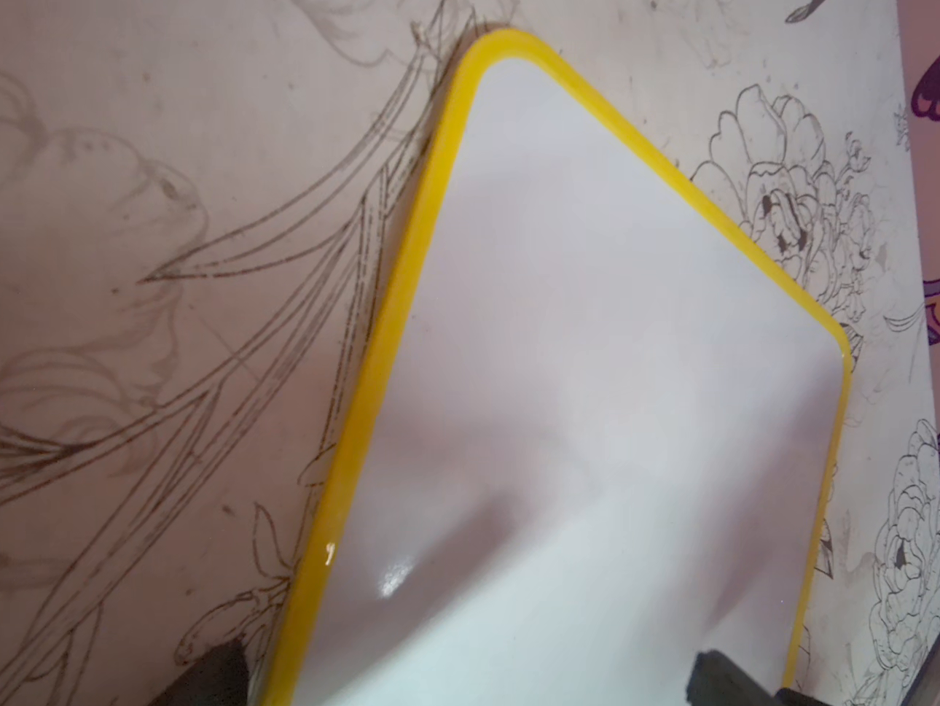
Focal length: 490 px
What's the along-axis gap between the gripper tips and the whiteboard at (577,494), in inches?
1.9
Distance and direction, both horizontal and vertical, from the gripper's aim to the whiteboard at (577,494), in inches? Count left and up as positive.
-1.2, +0.2
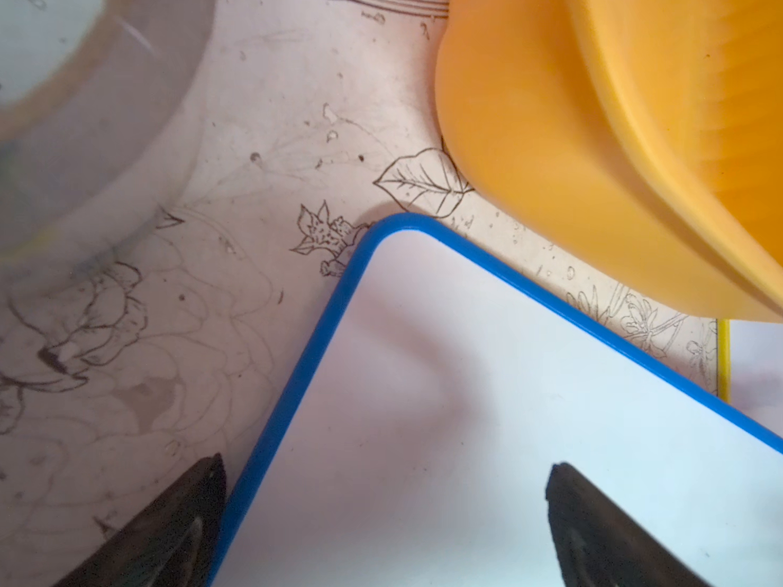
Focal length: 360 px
What's the along-axis gap between the gripper tips and the blue-edged whiteboard at (458,383), in inches?
1.6
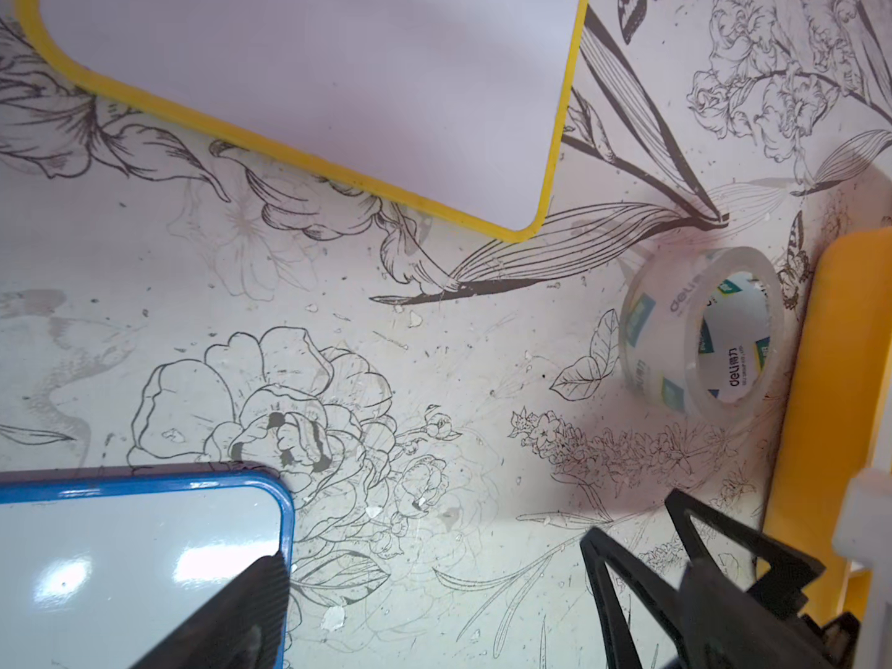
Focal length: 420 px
What's the along-axis gap between the gripper tips and the tape roll at (701,314), in inches?
6.2
